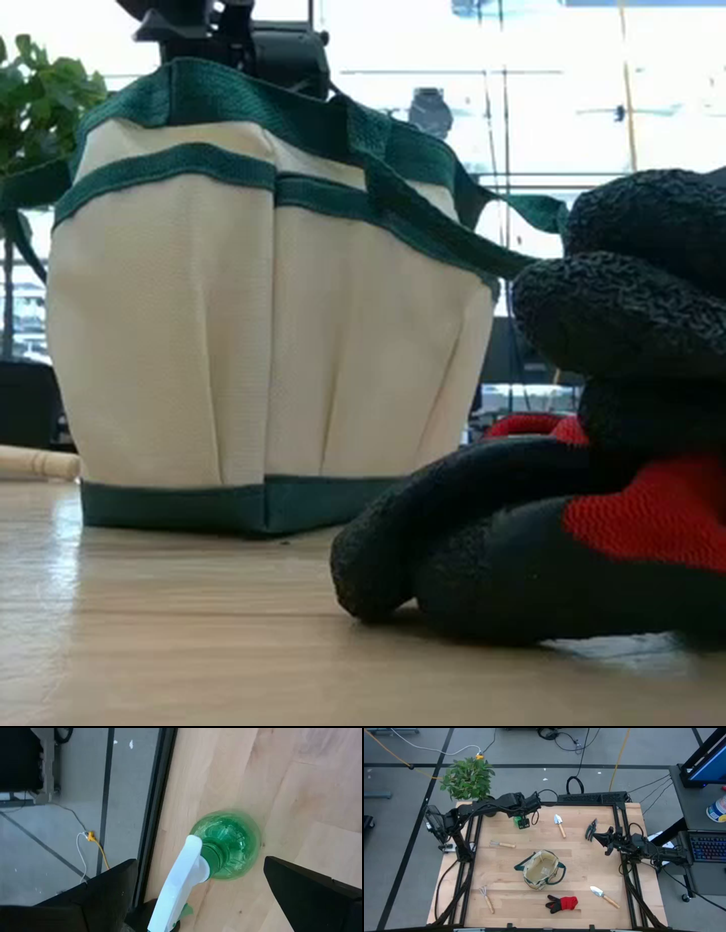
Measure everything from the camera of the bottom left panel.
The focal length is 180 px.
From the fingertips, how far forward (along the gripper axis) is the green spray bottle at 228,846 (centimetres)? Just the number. 7.4
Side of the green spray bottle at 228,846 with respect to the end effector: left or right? right
